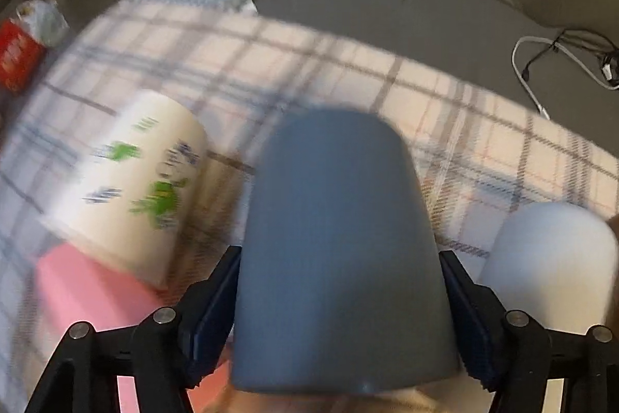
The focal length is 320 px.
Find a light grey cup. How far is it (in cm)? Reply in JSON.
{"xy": [343, 301], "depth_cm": 7.2}
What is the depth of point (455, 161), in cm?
18.3
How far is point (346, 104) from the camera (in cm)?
19.4
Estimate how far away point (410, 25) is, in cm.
50.7
